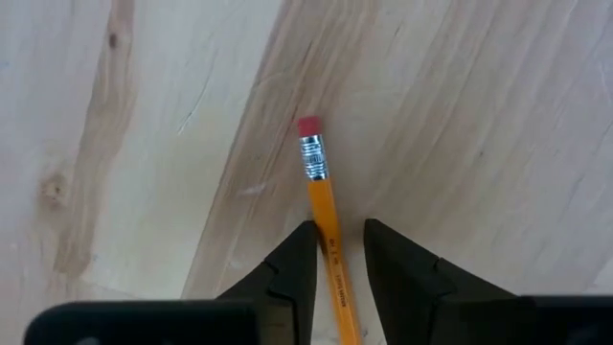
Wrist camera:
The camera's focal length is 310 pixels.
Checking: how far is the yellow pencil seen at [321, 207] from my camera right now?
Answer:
Looks like 0.10m.
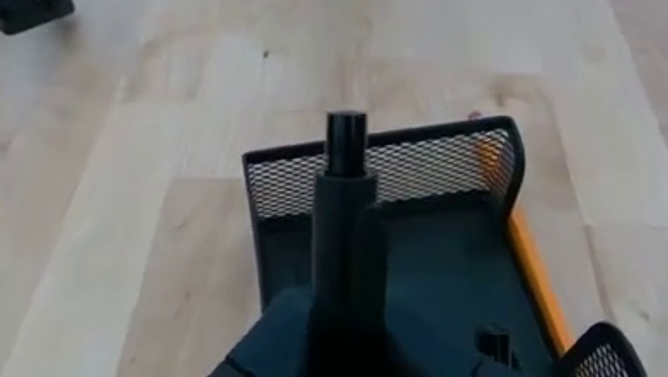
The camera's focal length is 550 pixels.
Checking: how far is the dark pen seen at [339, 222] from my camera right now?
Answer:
Looks like 0.08m.
